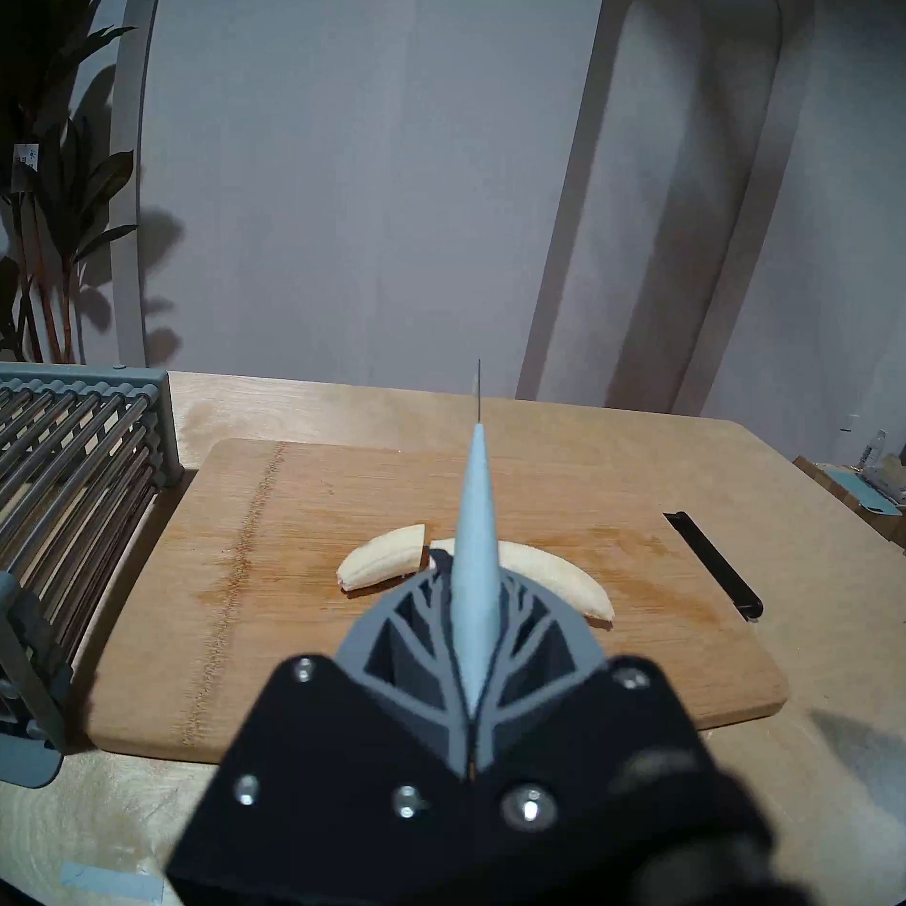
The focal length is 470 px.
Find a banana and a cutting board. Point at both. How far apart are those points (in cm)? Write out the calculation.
Banana: pixel (394, 554), depth: about 26.8 cm
Cutting board: pixel (235, 594), depth: about 24.5 cm
Offset in the image plane: about 8.6 cm
Depth offset = 26.8 - 24.5 = 2.3 cm
Straight-line distance = sqrt(offset in the image plane^2 + depth offset^2) = sqrt(8.6^2 + 2.3^2) = 8.9 cm
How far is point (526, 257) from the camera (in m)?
1.44
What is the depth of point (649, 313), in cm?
180.3
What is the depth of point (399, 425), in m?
0.50
